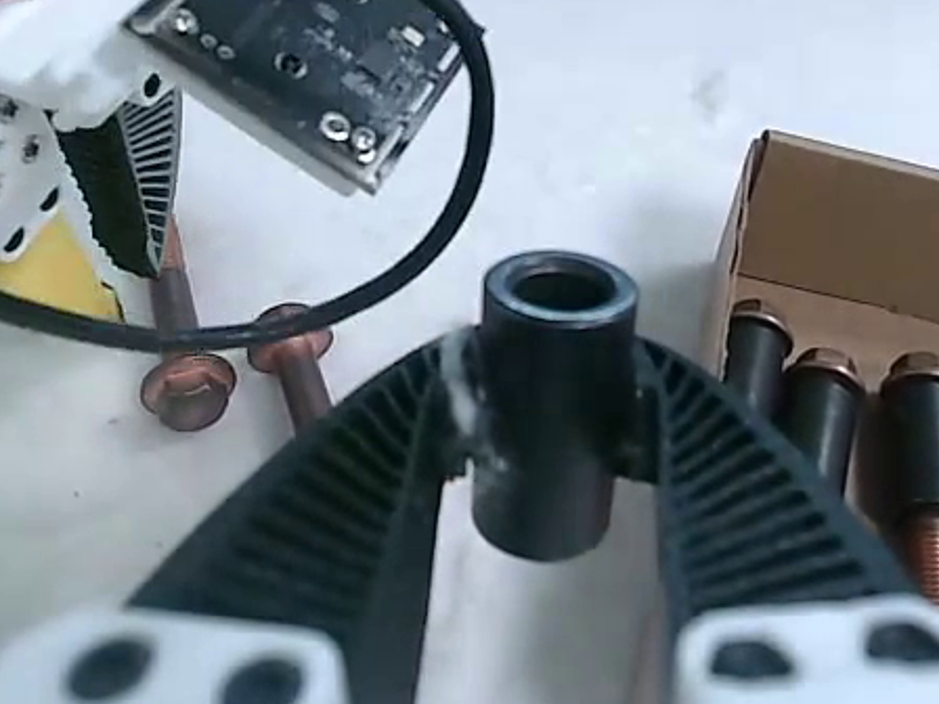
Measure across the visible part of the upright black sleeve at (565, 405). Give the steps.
True size ≈ 2.3 cm
Edge pixels: (450, 403), (633, 407)
Apparent size = sqrt((633 - 450)^2 + (407 - 403)^2) = 183 px
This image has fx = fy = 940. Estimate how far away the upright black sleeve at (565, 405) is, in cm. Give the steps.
Depth = focal length * true size / apparent size = 940 * 2.3 / 183 = 11.8 cm
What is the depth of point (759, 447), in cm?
10.2
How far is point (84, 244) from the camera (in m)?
0.237
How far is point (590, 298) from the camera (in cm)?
12.5
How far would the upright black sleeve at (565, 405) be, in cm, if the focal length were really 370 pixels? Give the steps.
Depth = focal length * true size / apparent size = 370 * 2.3 / 183 = 4.7 cm
